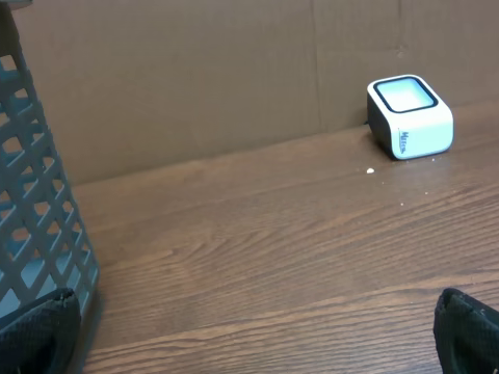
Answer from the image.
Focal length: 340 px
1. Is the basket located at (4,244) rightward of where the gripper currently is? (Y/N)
N
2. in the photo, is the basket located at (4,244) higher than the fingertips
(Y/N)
Y.
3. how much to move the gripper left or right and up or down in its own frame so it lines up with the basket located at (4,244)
The gripper should go 14.5 centimeters left and 4.4 centimeters down.
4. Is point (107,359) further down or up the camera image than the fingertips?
In the camera image, point (107,359) appears further down.
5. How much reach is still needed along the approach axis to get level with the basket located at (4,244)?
Around 9.1 centimeters to go.
